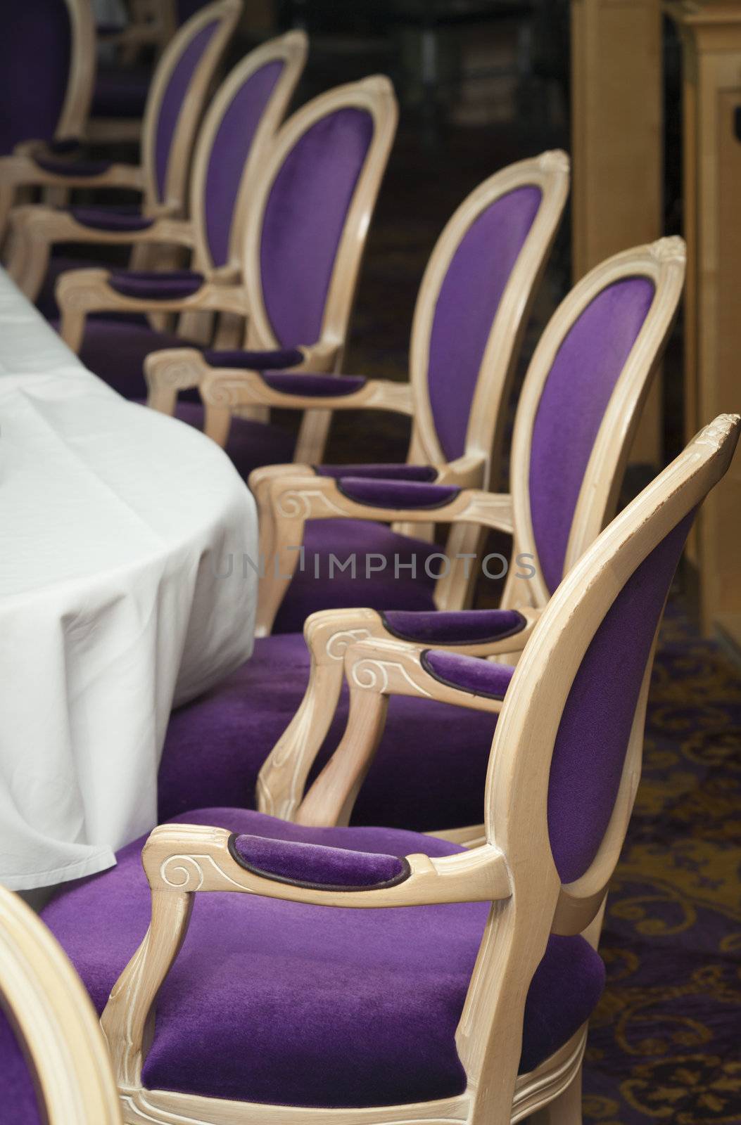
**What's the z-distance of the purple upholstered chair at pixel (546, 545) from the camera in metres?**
2.81

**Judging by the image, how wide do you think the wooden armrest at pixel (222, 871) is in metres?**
0.06

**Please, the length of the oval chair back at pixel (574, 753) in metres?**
0.69

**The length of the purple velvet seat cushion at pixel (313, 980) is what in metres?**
0.51

